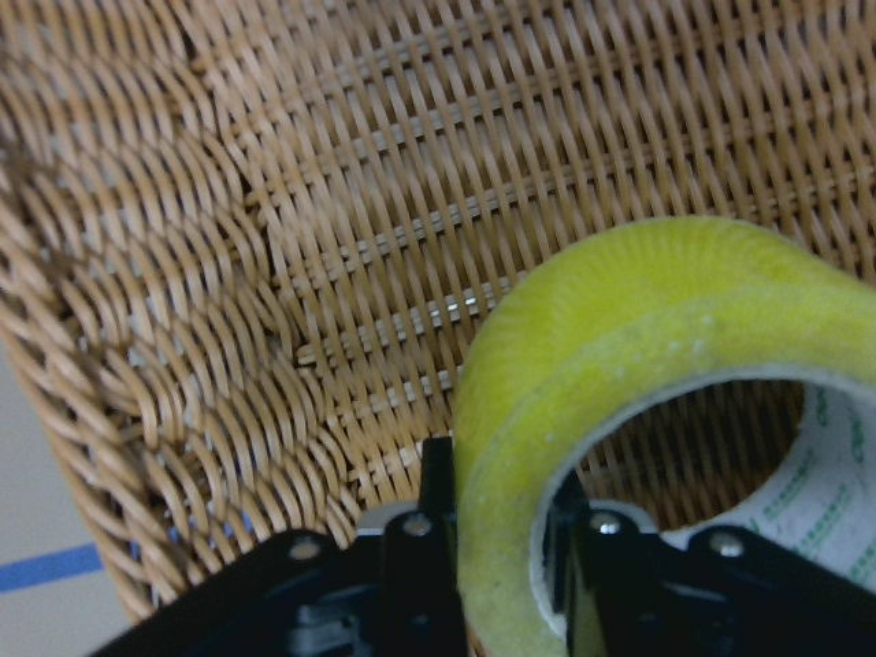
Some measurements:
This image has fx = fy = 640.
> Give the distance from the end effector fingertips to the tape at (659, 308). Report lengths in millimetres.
70
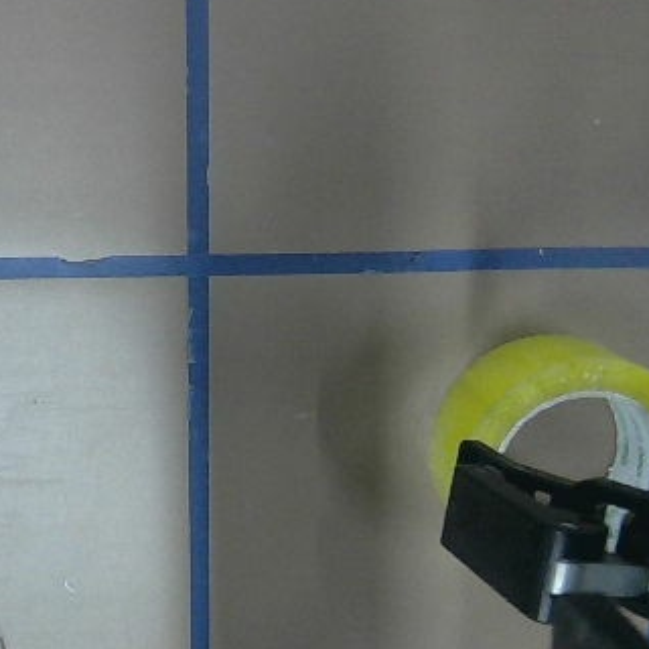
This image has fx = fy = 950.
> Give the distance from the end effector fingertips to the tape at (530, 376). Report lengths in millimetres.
287
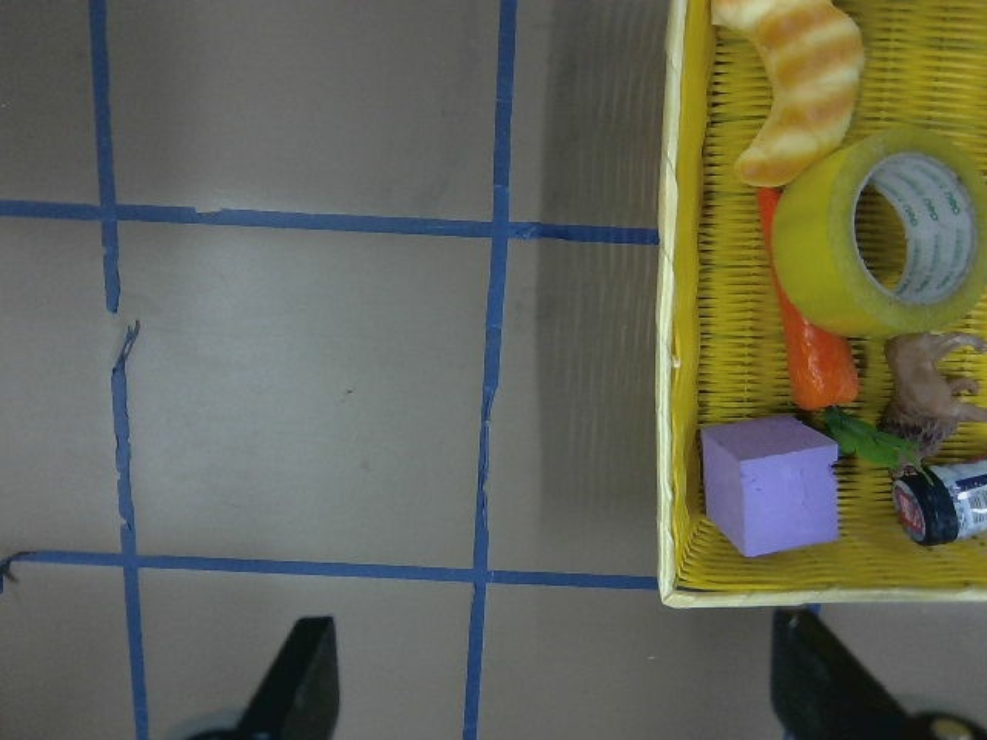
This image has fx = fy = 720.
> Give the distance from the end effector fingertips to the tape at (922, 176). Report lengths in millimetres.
364
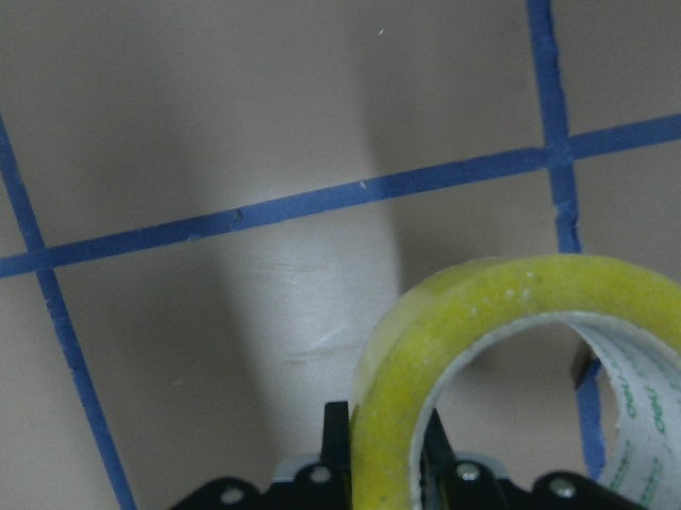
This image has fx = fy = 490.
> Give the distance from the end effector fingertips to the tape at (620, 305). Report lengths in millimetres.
82
